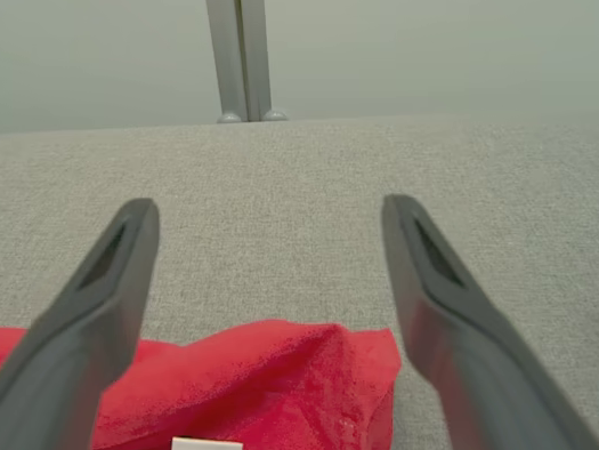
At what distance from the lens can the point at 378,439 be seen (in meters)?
0.201

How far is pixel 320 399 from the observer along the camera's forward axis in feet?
0.705

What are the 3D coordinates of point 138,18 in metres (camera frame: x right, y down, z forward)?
(-0.218, -0.281, 0.733)

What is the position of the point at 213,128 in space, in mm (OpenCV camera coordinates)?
(-76, -87, 501)

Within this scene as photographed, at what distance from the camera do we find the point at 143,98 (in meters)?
0.804

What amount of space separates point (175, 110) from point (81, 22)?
0.589 feet

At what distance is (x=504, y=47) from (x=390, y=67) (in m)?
0.149

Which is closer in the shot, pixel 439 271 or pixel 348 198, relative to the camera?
pixel 439 271

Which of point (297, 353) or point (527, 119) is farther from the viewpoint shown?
point (527, 119)

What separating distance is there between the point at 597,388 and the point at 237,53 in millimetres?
624

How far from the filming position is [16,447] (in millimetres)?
62

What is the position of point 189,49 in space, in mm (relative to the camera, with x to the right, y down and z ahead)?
(-151, -245, 761)

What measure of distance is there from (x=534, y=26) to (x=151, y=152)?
545 millimetres

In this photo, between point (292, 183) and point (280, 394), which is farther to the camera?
point (292, 183)

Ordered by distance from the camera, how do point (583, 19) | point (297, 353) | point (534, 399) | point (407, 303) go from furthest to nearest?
point (583, 19) → point (297, 353) → point (407, 303) → point (534, 399)

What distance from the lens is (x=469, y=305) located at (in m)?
0.085

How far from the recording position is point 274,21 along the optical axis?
0.739 m

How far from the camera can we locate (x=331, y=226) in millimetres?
365

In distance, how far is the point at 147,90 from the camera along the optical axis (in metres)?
0.797

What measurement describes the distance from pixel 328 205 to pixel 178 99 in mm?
496

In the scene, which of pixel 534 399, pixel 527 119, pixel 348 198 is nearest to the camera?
pixel 534 399

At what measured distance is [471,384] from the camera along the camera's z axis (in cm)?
7.6

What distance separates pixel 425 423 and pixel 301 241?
132 mm
